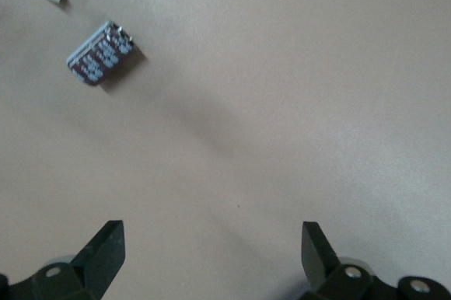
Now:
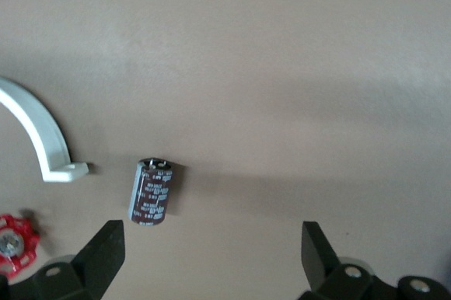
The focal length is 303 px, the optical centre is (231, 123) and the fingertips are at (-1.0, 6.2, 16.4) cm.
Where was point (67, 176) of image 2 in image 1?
out of view
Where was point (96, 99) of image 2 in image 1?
out of view
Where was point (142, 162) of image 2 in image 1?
[112, 23]
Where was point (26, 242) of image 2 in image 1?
out of view
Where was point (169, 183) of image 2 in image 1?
[122, 57]
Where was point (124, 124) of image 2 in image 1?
out of view
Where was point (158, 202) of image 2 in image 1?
[101, 65]
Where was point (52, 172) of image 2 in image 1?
out of view
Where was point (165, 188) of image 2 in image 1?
[116, 57]
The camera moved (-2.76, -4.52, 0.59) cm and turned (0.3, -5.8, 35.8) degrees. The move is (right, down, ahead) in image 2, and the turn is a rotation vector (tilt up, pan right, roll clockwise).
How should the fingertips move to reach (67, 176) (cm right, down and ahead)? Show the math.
In image 1: out of view, so can't triangulate
Estimated depth ≈ 23.4 cm
Right of the camera ≈ -12.9 cm
Down from the camera ≈ 4.2 cm
From the fingertips = (right, down, depth) − fingertips = (-12.9, 4.2, 23.4) − (-1.0, 6.2, 16.4) = (-11.9, -2.0, 7.0) cm
Between the fingers? no
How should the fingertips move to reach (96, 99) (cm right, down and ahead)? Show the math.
In image 1: out of view, so can't triangulate
Estimated depth ≈ 25.0 cm
Right of the camera = (x − centre x) × depth ÷ focal length = (96 − 231) × 25.0 ÷ 303 = -11.1 cm
Down from the camera = (y − centre y) × depth ÷ focal length = (99 − 123) × 25.0 ÷ 303 = -2.0 cm
From the fingertips = (right, down, depth) − fingertips = (-11.1, -2.0, 25.0) − (-1.0, 6.2, 16.4) = (-10.1, -8.2, 8.6) cm
Between the fingers? no
